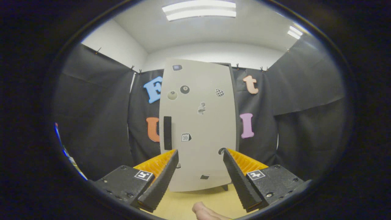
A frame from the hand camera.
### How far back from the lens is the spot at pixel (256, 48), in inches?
59.2 in.

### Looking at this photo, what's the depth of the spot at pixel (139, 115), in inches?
39.4 in.

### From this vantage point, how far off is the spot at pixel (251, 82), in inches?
40.8 in.

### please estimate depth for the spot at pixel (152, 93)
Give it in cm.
106.8 cm.

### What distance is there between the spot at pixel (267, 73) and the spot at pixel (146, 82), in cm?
159.2 cm.

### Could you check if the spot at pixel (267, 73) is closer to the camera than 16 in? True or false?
False.

